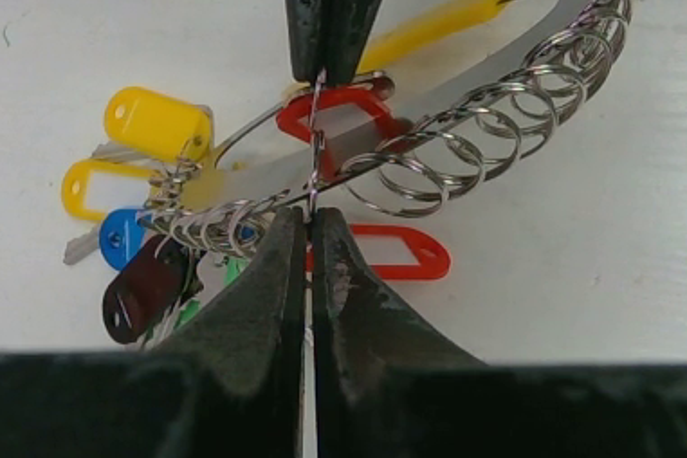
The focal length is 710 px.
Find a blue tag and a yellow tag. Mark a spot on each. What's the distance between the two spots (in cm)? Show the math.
Blue tag: at (119, 237), depth ≈ 24.3 cm
Yellow tag: at (168, 128), depth ≈ 24.6 cm
Difference across the image ≈ 4.1 cm
Depth difference = 24.6 - 24.3 = 0.3 cm
Straight-line distance = √(difference across the image² + depth difference²) = √(4.1² + 0.3²) = 4.1 cm
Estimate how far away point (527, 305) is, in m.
0.20
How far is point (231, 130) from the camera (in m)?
0.24
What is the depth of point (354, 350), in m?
0.08
